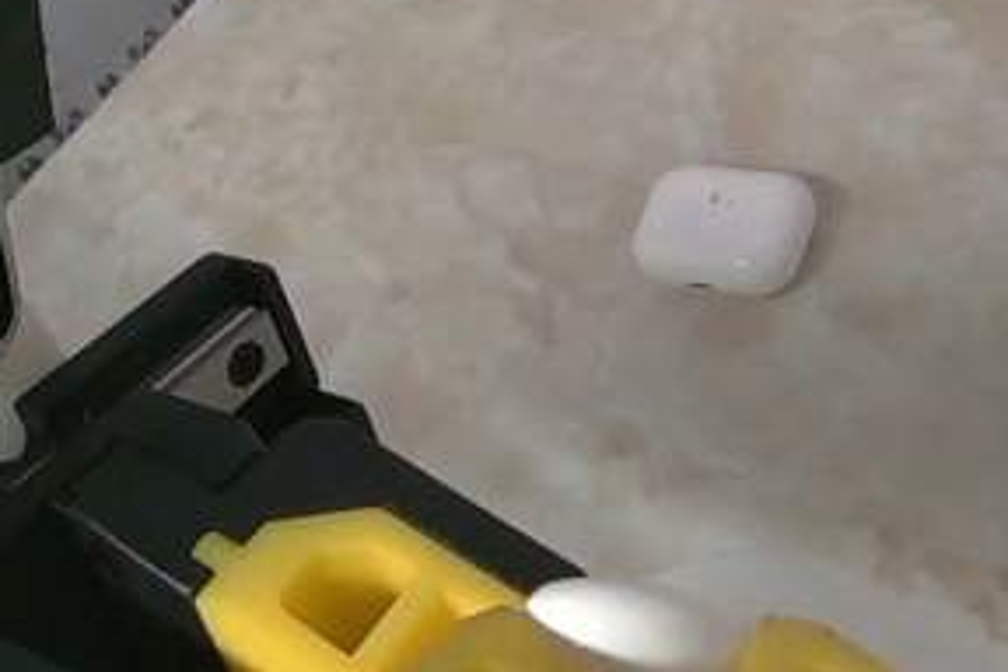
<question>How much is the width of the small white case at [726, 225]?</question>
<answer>1.6in</answer>
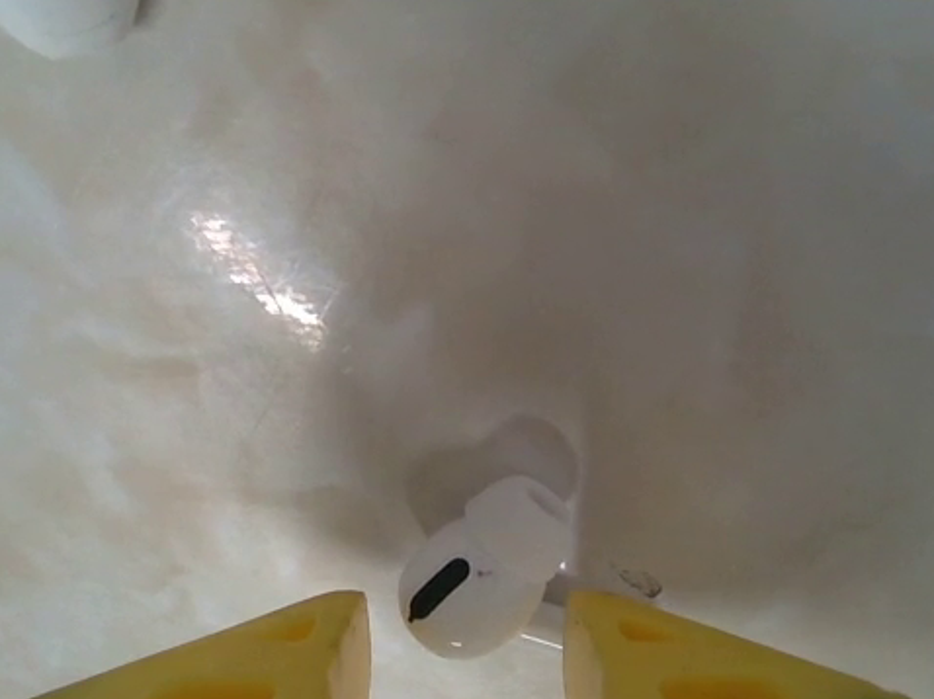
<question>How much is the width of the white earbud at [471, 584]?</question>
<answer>0.6in</answer>
